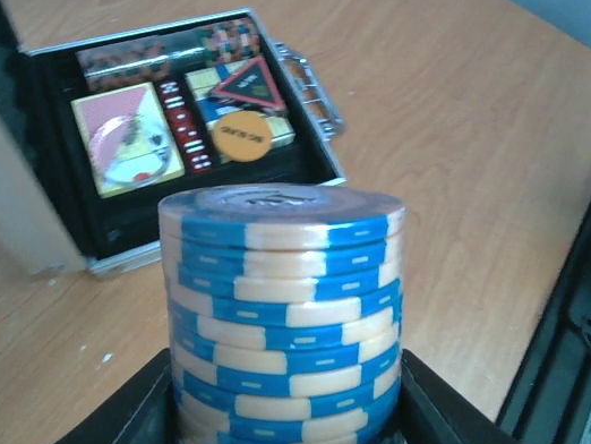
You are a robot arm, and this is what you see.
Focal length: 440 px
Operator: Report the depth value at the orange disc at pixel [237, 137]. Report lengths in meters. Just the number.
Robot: 0.360
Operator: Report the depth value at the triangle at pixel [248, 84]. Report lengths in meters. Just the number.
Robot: 0.378
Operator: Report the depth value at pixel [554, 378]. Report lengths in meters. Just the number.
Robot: 0.358
